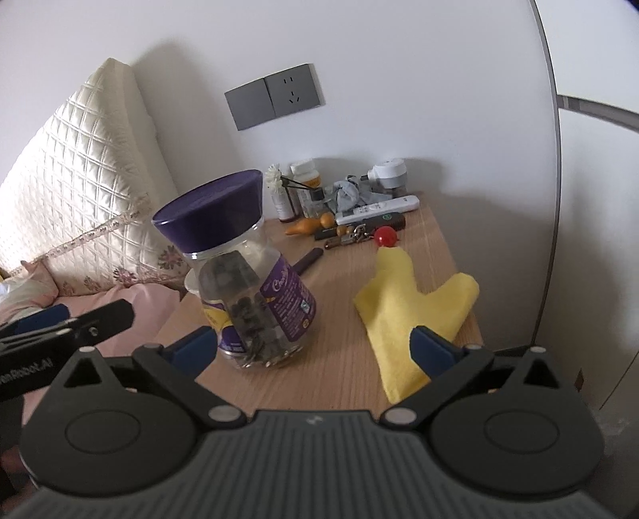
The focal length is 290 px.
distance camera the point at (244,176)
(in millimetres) 242 mm
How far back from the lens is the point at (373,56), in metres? 0.422 m
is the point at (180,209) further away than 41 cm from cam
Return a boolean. false
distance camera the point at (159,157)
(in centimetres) 55.3 cm
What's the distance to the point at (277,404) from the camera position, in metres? 0.232 m
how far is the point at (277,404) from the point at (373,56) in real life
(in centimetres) 52.3 cm
